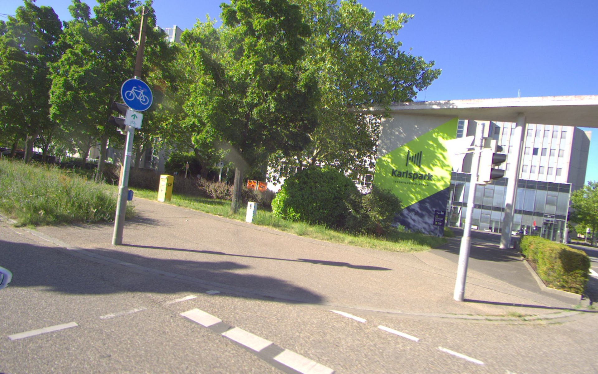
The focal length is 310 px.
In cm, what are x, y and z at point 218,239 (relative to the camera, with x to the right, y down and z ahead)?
(-213, 111, 796)

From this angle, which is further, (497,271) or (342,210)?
(342,210)

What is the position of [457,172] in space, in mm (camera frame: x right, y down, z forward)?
(3513, -493, 6862)

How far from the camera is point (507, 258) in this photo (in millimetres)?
13744

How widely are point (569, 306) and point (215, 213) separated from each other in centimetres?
1120

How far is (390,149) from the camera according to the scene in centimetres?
2145

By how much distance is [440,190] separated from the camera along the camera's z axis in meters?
20.4

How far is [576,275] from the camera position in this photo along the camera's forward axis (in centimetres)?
763

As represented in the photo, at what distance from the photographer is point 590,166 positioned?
3065 inches

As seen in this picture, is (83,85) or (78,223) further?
(83,85)

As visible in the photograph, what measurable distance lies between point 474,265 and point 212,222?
901 cm

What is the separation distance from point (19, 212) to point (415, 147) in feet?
66.5

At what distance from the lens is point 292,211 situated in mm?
14370

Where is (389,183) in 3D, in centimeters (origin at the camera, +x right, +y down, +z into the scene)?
(623, -78, 2139)

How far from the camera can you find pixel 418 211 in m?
20.8

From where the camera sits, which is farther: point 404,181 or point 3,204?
point 404,181

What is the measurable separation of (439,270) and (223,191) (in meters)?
20.0

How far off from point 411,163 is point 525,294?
1458 centimetres

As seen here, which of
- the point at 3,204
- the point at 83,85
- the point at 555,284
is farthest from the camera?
the point at 83,85

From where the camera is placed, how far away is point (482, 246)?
709 inches

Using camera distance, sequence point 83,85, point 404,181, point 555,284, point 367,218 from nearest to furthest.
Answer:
point 555,284 < point 367,218 < point 83,85 < point 404,181

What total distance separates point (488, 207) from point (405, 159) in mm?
31486

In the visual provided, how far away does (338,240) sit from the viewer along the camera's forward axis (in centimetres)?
1037
